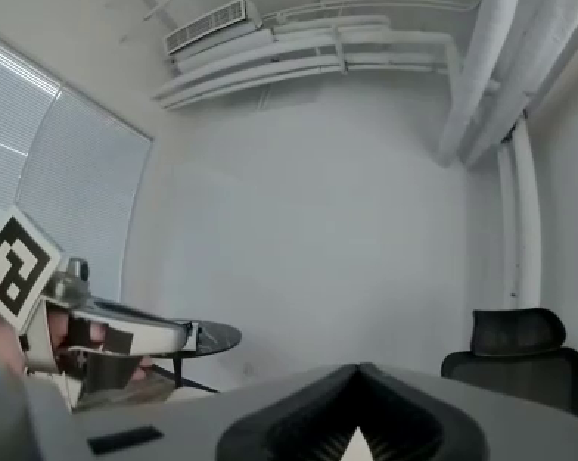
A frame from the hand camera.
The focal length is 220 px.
Depth estimate for the point at (157,271), please. -> Looks like 7.4 ft.
Give me the depth of the point at (487,108). -> Roughly 2.8 ft.
please estimate depth for the point at (553,246) -> 2.0 ft, roughly.
The point at (438,186) — depth? -> I'd say 4.4 ft.
State how much farther from the camera the point at (182,292) is than the point at (418,69). -> 2.4 ft behind.
